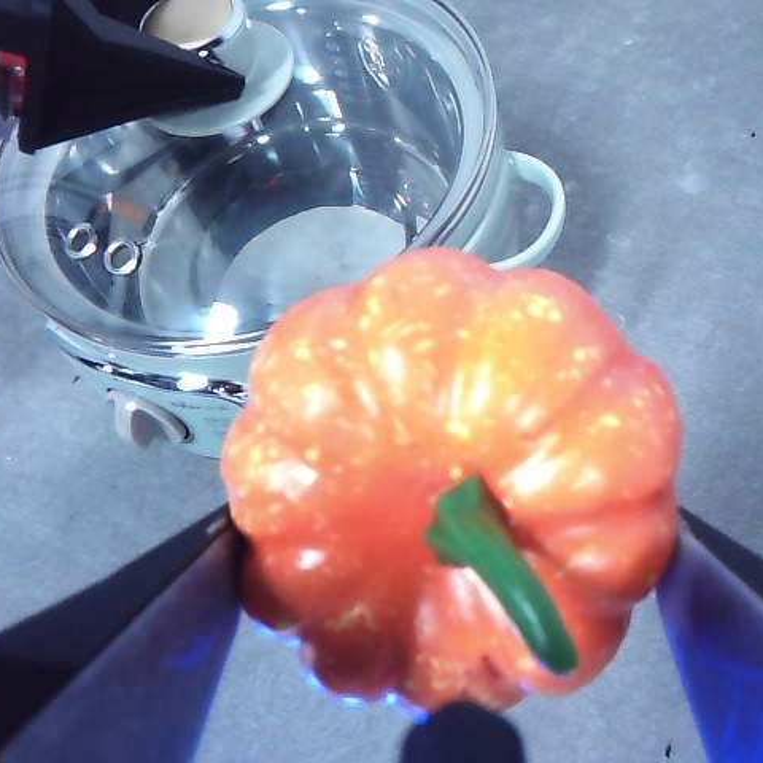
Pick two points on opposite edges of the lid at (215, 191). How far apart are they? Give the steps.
Real size ≈ 23.4 cm
Opposite edges: (29, 291), (480, 50)
Size in the image = √((480 - 29)² + (291 - 50)²) = 511 px
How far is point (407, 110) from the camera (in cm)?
40.1
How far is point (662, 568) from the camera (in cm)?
10.2
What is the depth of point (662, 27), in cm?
53.5
